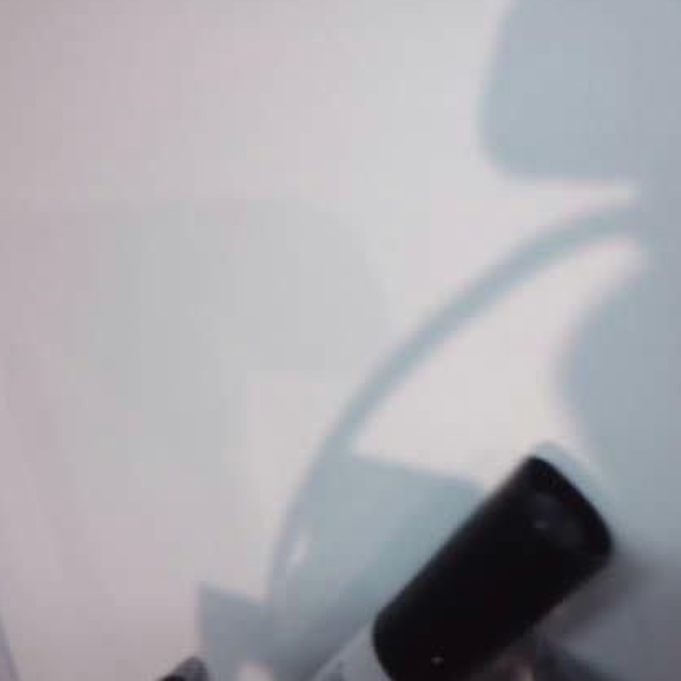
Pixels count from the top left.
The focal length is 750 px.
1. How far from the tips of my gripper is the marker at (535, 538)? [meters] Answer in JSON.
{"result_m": 0.028}
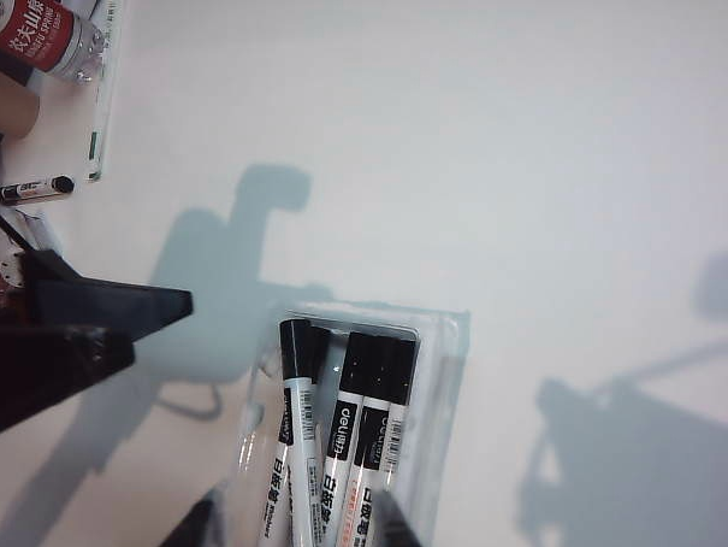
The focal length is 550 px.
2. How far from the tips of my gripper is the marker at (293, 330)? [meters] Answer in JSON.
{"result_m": 0.190}
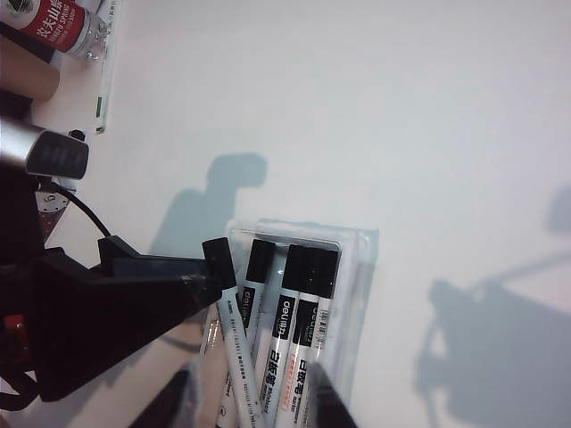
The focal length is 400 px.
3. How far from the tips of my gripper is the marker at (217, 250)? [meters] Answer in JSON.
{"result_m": 0.160}
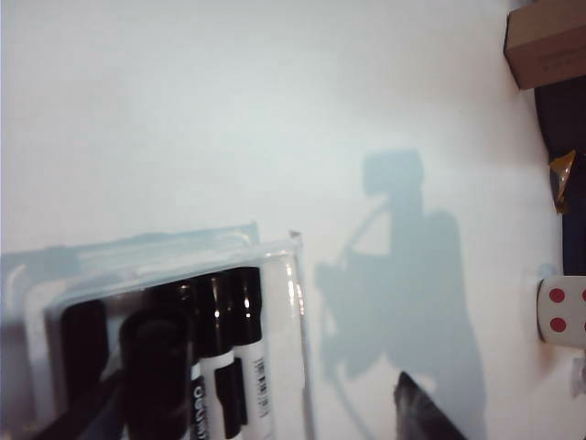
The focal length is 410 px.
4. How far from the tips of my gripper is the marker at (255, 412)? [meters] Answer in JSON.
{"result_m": 0.088}
